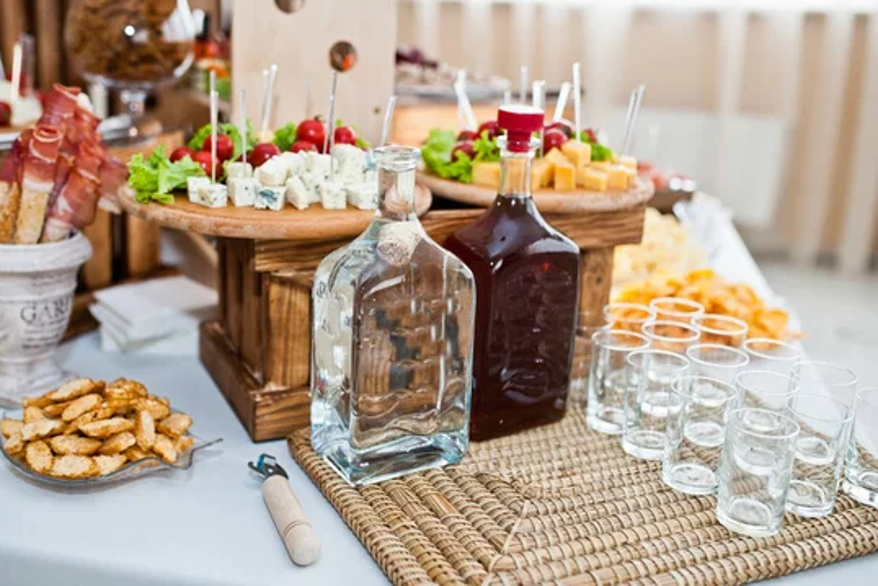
The camera's distance to the clear glass bottle at (392, 341) comes out to 1.2 metres.
The spot at pixel (97, 195) appears at a camera distance of 1.3 metres.
The real-world distance between the glass bottle with cork stopper at (519, 294) and the wooden serving stand at (263, 299) is approximately 0.2 metres.
The 3D distance between the stone urn vase at (20, 309) and the empty shot glass at (756, 470) comes to 0.6 metres.
